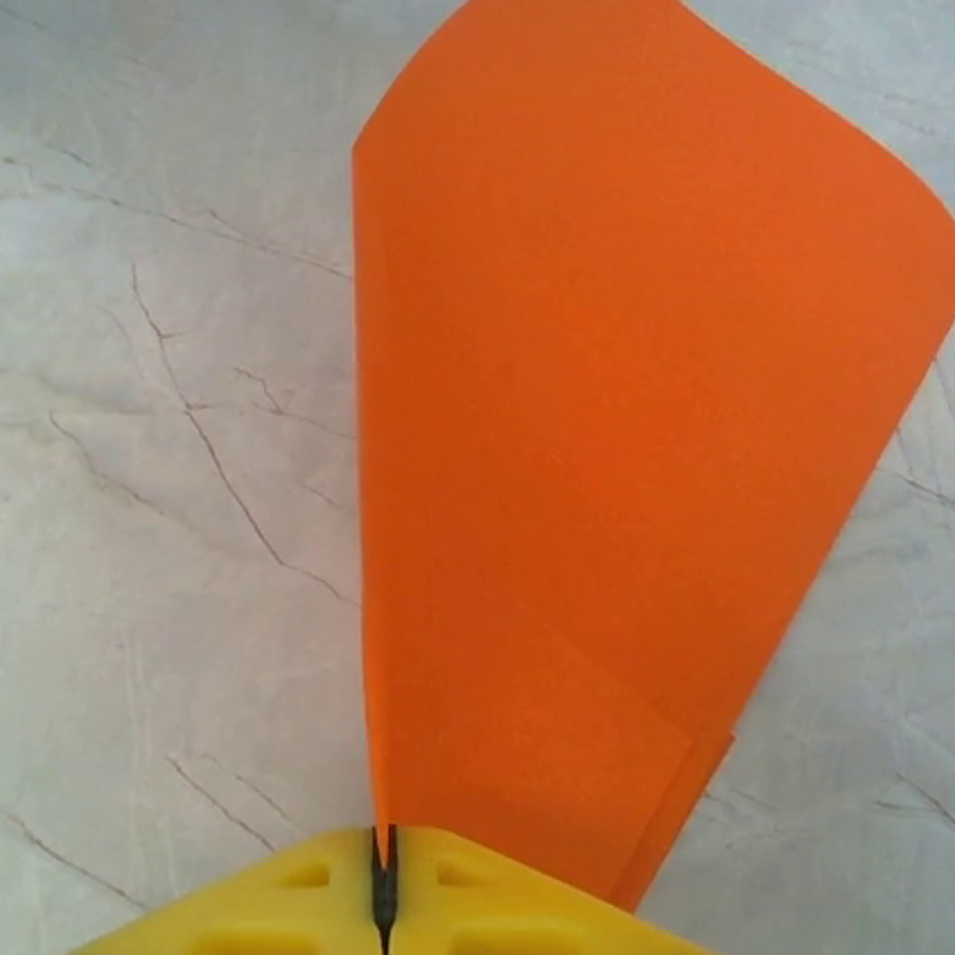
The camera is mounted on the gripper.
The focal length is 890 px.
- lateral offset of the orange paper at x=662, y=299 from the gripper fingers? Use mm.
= right: 46
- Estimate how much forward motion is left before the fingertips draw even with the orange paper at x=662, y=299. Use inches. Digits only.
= 3.2
